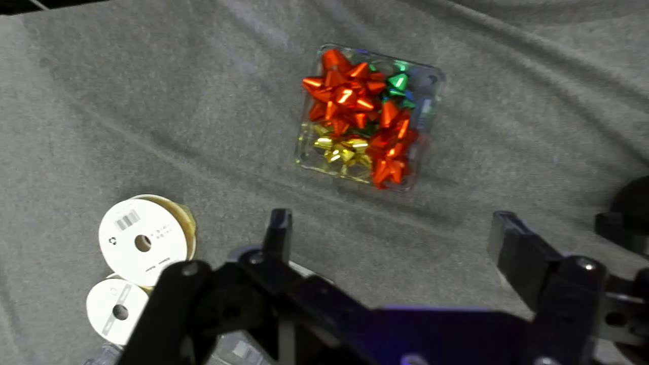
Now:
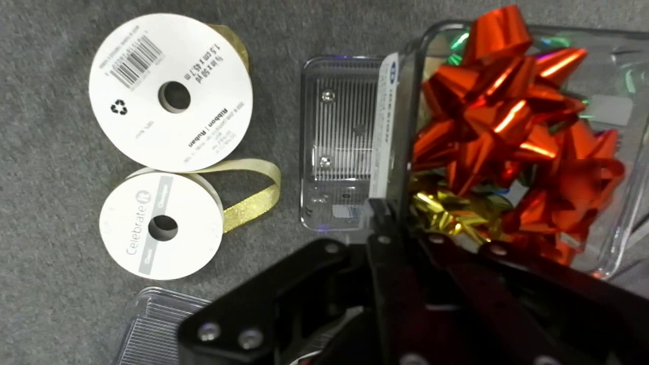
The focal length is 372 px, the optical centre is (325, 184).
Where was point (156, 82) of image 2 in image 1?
[135, 233]
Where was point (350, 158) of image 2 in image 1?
hidden
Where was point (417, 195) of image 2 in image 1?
moved
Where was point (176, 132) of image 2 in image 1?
[139, 262]
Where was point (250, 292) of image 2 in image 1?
on the gripper
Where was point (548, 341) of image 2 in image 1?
on the gripper
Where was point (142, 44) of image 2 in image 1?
[131, 212]
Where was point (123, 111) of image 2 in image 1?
[114, 243]
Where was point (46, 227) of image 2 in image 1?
[64, 287]
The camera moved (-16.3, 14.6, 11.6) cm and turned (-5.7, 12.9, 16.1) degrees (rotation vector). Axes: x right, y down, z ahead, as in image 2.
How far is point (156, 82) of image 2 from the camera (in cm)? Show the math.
In image 1: (135, 233)
Lens distortion: small
Corrected for the turn = (135, 233) rotated by (5.7, -12.9, -16.1) degrees = (39, 271)
Shift in y = 271 - 82 = 189 px
Pixels from centre = 271 - 184 = 87 px
Depth = (focal length · move down - pixels from centre · move ahead) / shift = (372 · 14.6 - 87 · 11.6) / 189 = (5431.2 - 1009.2) / 189 = 4422 / 189 = 23.4 cm
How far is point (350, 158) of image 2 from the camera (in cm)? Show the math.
In image 1: hidden, so can't triangulate
Estimated depth ≈ 29.6 cm
